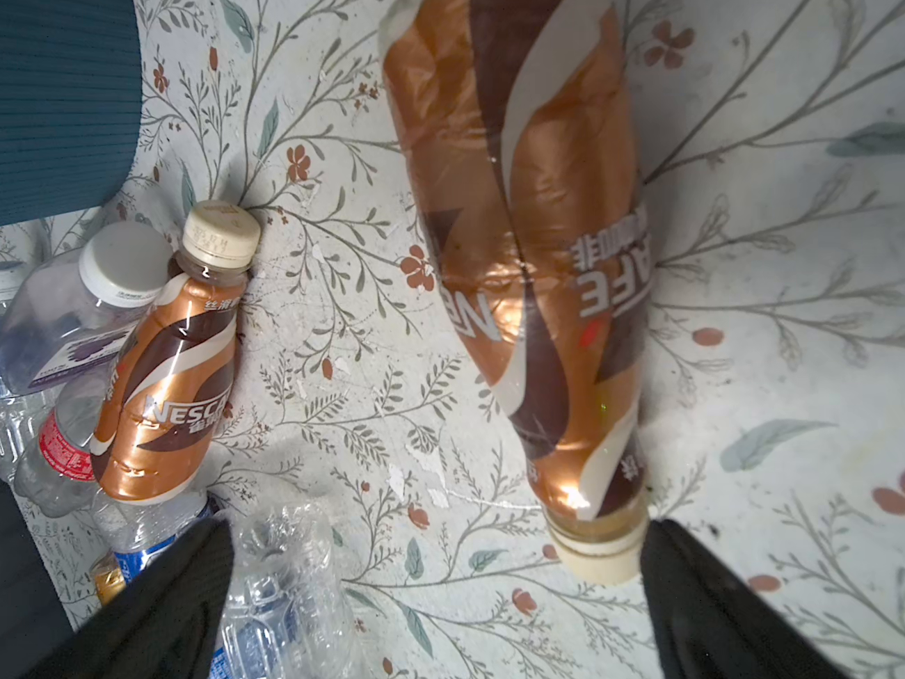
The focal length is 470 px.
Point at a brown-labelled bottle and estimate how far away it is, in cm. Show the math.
Pixel: (177, 367)
Edges: (133, 502), (229, 204)
Size in the image = sqrt((229 - 133)^2 + (502 - 204)^2) = 313 px
Actual size ≈ 16.3 cm
Depth = focal length * actual size / size in the image = 470 * 16.3 / 313 = 24.5 cm
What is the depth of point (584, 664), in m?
0.192
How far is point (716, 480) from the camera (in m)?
0.149
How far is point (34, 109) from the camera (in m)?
0.224
